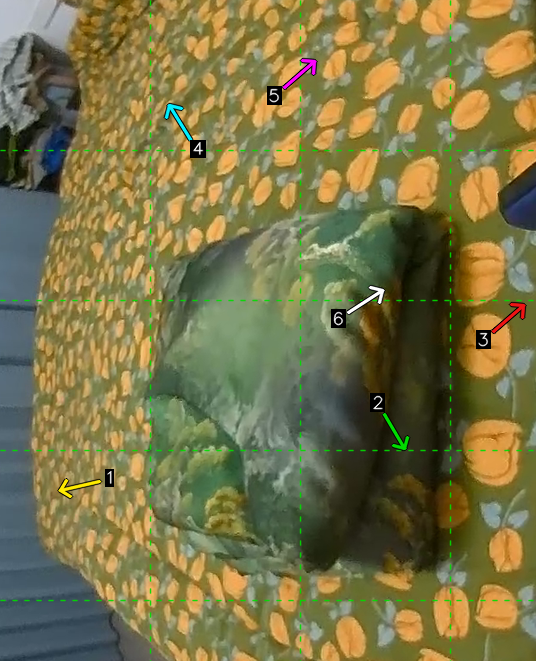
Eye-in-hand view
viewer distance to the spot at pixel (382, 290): 30.8 cm
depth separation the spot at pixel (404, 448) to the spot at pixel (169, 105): 65.0 cm
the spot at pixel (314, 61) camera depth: 57.6 cm
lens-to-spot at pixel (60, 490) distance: 123.2 cm
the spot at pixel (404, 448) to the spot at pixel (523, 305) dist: 11.5 cm
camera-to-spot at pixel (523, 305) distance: 30.0 cm
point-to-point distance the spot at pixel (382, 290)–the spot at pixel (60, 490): 116.7 cm
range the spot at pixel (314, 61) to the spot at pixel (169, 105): 46.4 cm
